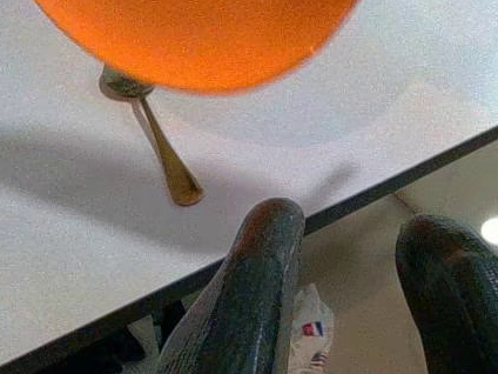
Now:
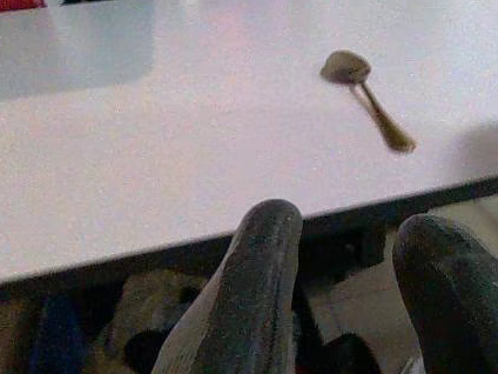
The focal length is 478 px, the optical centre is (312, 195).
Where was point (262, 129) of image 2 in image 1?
[20, 192]
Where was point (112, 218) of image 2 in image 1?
out of view
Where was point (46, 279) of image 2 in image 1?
out of view
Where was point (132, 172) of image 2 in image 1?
out of view
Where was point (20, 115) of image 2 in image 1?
out of view
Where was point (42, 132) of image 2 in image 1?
out of view
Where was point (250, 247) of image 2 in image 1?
on the gripper
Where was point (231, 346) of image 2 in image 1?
on the gripper
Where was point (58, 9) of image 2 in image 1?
out of view
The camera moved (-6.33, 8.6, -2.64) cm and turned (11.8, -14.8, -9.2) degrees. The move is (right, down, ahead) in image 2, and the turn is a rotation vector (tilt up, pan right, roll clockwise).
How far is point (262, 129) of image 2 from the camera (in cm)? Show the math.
Same point in image 1: (20, 192)
Lens distortion: small
Without the rotation = (20, 192) rotated by (-11.8, 14.8, 9.2) degrees = (163, 253)
Parallax in y = 253 − 129 = 124 px
Pixels from centre = 253 − 195 = 58 px
Depth = (focal length × move down − pixels from centre × move ahead) / parallax = (478 × 8.6 − 58 × (-2.64)) / 124 = (4110.8 − (-153.12)) / 124 = 4263.92 / 124 = 34.4 cm
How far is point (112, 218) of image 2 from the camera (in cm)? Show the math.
Same point in image 1: out of view, so can't triangulate
Estimated depth ≈ 26.5 cm
